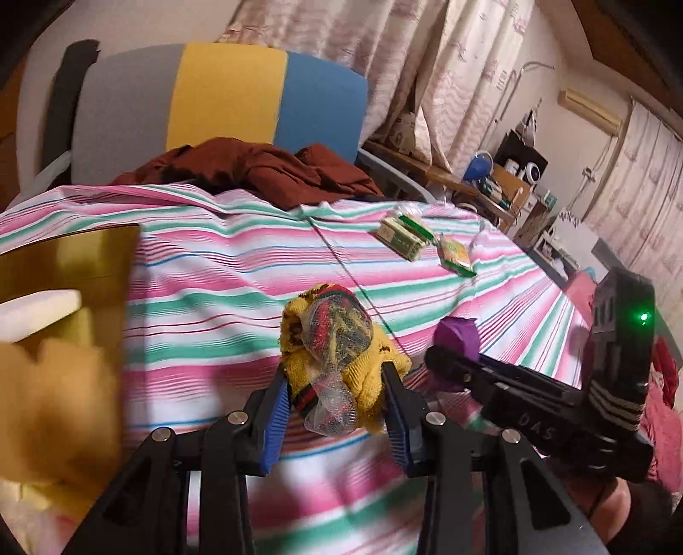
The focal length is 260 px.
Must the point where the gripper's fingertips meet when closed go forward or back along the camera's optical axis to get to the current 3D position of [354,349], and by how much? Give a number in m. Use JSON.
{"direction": "back", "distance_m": 0.029}

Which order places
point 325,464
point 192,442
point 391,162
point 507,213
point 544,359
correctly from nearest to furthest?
point 192,442 < point 325,464 < point 544,359 < point 391,162 < point 507,213

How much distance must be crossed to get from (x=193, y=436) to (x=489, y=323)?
0.355 meters

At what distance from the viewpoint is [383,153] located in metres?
1.136

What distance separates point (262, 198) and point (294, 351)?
30.6cm

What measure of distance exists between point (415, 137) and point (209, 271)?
122.2cm

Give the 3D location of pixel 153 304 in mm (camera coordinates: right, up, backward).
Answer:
(-149, -5, -177)

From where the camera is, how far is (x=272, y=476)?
121mm

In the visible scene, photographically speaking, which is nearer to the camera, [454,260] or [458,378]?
[458,378]

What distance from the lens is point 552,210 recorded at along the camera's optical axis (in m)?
2.071

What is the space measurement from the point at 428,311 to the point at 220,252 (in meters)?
0.237

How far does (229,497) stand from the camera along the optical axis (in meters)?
0.045

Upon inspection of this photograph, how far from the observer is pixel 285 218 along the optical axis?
0.332 meters

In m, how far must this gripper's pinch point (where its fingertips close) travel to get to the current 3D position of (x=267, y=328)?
0.080

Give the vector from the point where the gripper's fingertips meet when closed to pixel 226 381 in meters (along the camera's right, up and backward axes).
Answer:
(-0.071, -0.019, -0.024)

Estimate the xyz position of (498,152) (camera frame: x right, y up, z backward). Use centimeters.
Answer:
(152.0, 136.2, -181.8)

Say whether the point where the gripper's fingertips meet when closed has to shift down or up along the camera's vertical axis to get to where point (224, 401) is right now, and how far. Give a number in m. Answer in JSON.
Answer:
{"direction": "down", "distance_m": 0.029}

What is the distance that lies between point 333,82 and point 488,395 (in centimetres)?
110.2

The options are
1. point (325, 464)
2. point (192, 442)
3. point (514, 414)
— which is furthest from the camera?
point (325, 464)

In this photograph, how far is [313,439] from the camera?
0.146 meters

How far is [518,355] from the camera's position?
0.280m

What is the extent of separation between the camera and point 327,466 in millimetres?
135

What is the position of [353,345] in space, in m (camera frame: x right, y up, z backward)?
(0.007, -0.018, -0.103)

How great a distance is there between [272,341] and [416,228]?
0.279m

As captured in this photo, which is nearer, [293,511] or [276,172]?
[293,511]

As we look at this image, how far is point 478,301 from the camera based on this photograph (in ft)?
1.138

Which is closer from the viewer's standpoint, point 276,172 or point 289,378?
point 289,378
